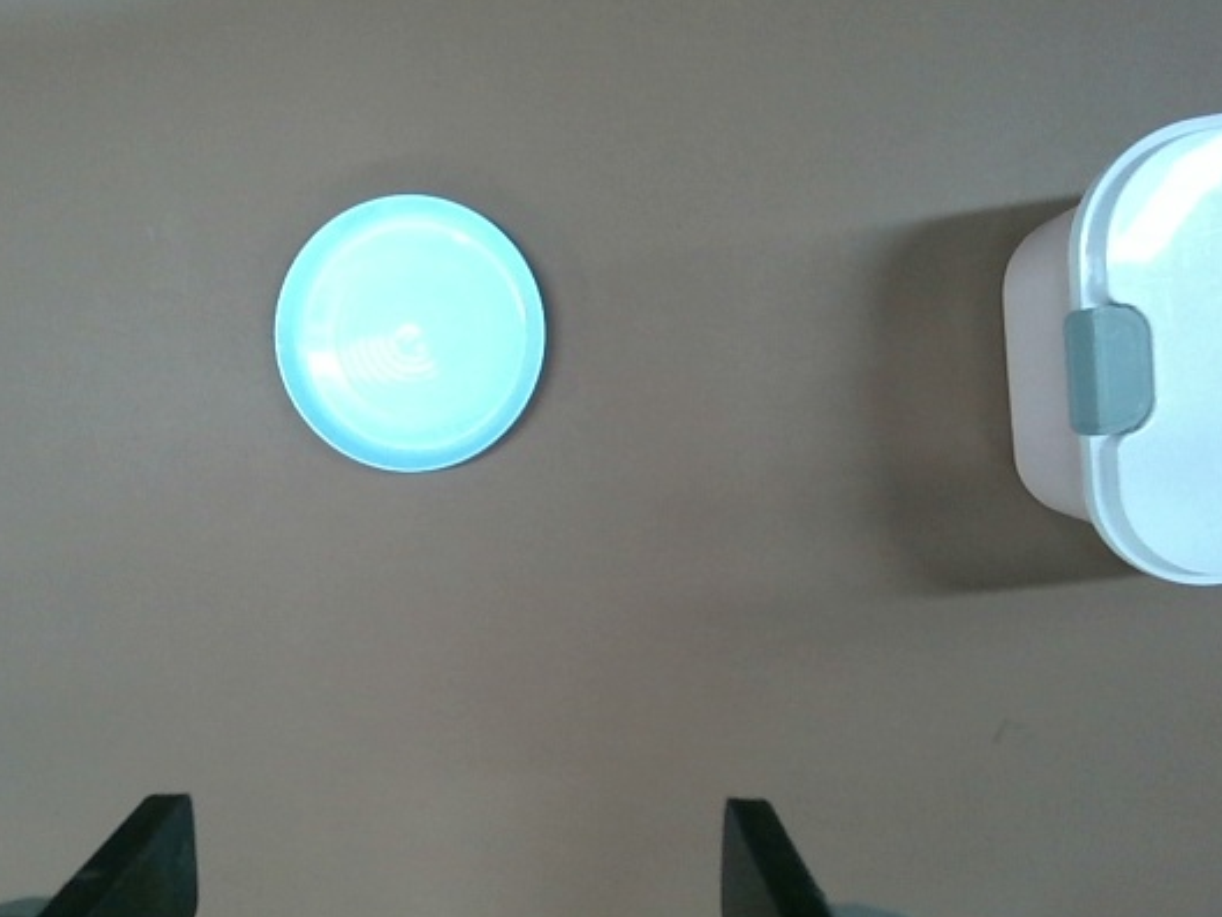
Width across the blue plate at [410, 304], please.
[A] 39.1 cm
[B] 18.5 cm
[B]
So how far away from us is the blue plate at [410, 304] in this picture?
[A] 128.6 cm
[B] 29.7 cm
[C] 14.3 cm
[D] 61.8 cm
[D]
